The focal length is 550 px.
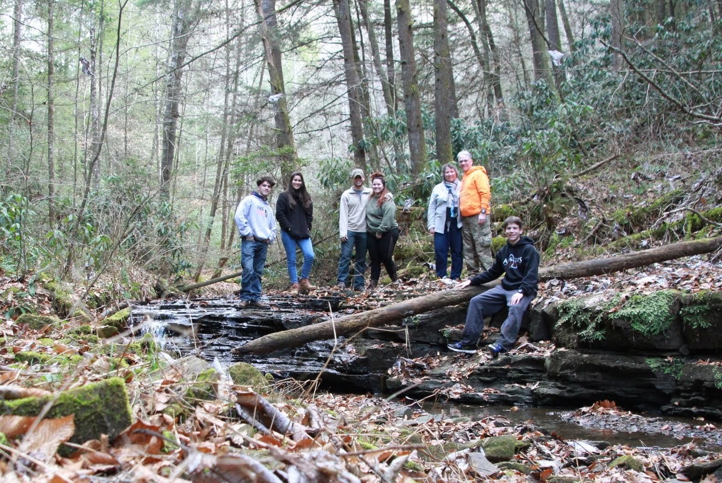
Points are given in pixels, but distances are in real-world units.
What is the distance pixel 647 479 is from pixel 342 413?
2066mm

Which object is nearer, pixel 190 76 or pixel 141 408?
pixel 141 408

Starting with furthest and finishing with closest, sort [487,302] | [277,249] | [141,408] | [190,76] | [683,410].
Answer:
[190,76], [277,249], [487,302], [683,410], [141,408]

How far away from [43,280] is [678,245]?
8.56 metres

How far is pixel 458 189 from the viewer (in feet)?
30.2

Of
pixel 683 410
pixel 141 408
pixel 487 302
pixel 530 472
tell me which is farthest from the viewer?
pixel 487 302

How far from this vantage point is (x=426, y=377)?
654 centimetres

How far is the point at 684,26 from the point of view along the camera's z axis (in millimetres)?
13555

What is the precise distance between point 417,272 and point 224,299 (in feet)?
13.0

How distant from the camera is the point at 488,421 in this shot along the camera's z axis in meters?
5.12

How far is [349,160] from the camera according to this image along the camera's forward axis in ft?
49.6

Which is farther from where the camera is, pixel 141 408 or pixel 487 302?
pixel 487 302

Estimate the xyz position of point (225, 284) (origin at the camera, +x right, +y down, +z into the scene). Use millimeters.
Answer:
(-3952, 1253, 16016)

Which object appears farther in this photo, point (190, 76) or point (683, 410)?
point (190, 76)

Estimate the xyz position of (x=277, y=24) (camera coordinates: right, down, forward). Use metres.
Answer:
(-2.39, -6.21, 15.78)

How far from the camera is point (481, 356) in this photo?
675 cm

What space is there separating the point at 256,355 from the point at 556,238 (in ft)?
19.9

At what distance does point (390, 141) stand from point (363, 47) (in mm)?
4132

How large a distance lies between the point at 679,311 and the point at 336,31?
15.0 metres

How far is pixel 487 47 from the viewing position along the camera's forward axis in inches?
720

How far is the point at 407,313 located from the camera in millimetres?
7176

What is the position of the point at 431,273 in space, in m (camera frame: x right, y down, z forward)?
(1.38, 0.63, 10.82)

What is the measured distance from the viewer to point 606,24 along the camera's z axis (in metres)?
15.6
